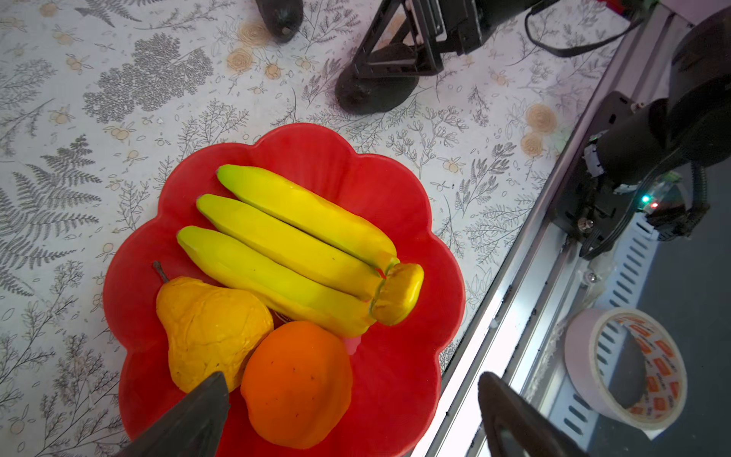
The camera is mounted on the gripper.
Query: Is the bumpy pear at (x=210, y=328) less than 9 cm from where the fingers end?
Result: No
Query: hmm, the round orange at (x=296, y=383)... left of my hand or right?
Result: Left
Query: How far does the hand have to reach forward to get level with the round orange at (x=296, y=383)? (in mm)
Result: Roughly 35 mm
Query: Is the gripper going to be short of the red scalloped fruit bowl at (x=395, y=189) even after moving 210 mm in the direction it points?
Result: No
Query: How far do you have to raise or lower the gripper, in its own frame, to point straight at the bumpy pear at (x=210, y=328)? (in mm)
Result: 36 mm down
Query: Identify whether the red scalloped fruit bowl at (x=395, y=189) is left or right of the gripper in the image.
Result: Right
